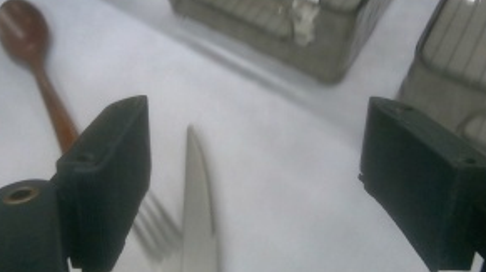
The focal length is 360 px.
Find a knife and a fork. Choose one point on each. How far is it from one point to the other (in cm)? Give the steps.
Knife: at (201, 247), depth ≈ 20.3 cm
Fork: at (157, 232), depth ≈ 21.9 cm
Gap in the image plane ≈ 2.7 cm
Depth gap = 21.9 − 20.3 = 1.6 cm
Total distance = √(gap in the image plane² + depth gap²) = √(2.7² + 1.6²) = 3.1 cm
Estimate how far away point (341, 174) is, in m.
0.219
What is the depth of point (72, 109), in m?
0.271
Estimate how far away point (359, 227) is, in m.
0.204
